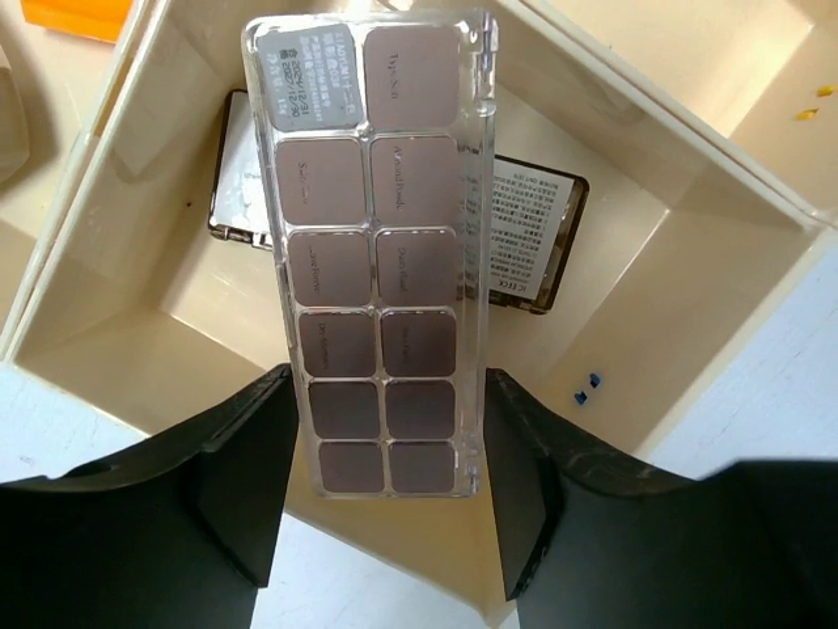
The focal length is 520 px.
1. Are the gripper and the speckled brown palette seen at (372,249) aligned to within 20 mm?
No
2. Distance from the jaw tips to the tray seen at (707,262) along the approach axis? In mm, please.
33
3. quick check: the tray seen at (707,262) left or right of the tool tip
right
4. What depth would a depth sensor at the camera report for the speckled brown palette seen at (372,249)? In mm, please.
119
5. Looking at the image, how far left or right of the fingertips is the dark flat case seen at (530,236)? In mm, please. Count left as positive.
-49
